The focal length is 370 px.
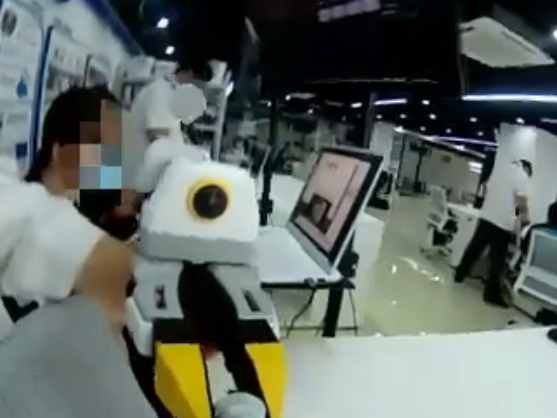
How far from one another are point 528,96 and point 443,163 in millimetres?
1869

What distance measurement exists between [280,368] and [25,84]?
263.1cm

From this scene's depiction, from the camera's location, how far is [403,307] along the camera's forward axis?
2.806m

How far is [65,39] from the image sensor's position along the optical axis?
2419mm

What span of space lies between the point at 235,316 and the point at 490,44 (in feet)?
11.696

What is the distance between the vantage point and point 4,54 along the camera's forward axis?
5.268ft

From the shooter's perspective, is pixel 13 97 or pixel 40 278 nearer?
pixel 40 278

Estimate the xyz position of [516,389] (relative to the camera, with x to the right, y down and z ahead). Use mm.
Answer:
(499, 344, 567)

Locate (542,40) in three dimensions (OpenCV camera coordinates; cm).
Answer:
(226.5, -161.3, 234.0)

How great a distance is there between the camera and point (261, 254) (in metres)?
0.753

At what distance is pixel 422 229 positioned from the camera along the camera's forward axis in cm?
500.0

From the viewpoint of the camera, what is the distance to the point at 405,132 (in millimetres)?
5462

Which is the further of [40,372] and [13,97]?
[13,97]

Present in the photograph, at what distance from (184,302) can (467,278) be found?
14.005ft

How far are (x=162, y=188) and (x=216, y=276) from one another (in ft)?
0.213

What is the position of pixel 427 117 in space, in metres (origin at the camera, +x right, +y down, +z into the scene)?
(2.332, -1.533, 5.352)

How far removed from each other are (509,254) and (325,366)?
133.51 inches

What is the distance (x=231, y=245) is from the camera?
9.34 inches

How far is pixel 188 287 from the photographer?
0.220 metres

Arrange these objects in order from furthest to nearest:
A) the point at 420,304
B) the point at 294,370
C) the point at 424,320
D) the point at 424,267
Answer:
the point at 424,267
the point at 420,304
the point at 424,320
the point at 294,370

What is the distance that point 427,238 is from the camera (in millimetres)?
4566

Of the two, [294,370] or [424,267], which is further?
[424,267]

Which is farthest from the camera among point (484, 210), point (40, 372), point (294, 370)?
point (484, 210)
